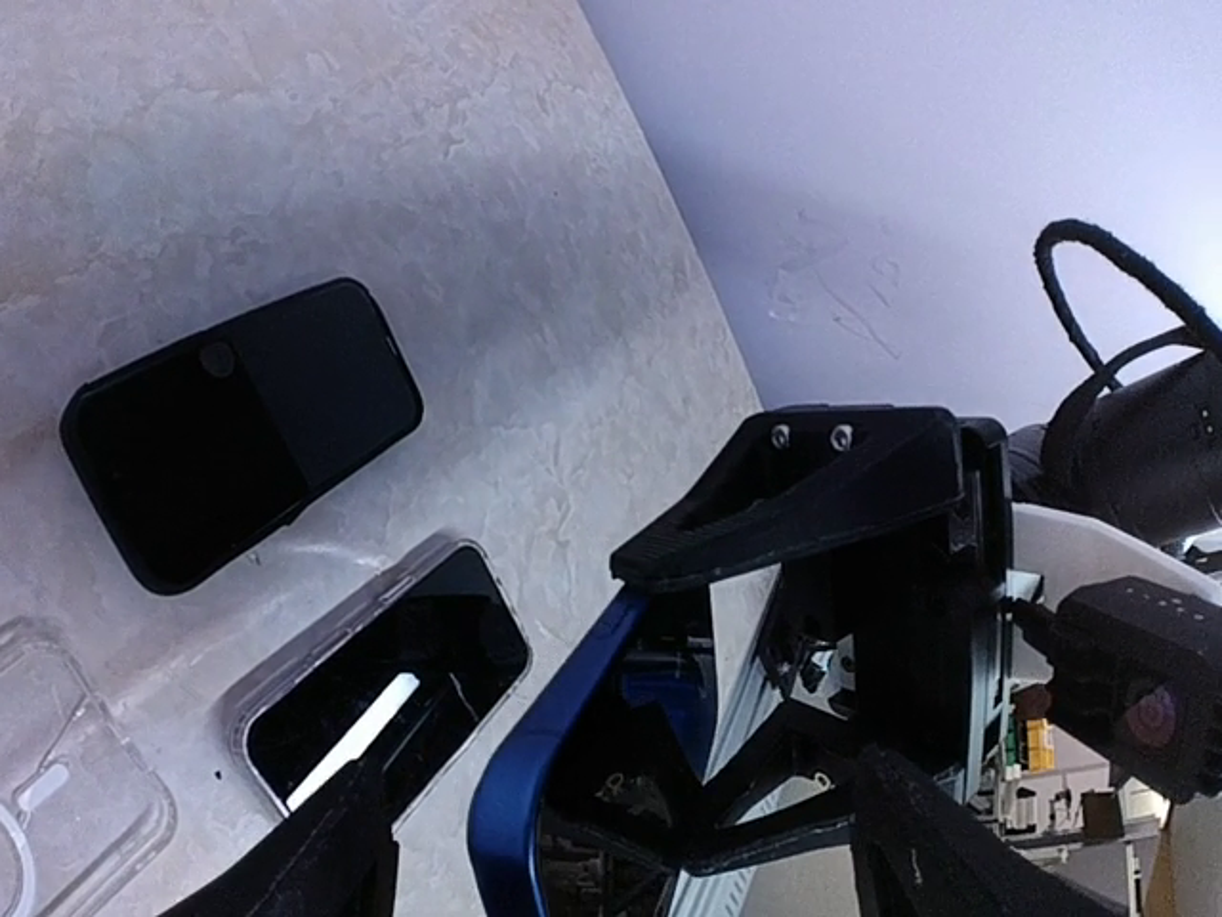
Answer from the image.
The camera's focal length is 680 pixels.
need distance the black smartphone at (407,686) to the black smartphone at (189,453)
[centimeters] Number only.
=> 12.6
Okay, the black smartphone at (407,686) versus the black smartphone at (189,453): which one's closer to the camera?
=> black smartphone at (189,453)
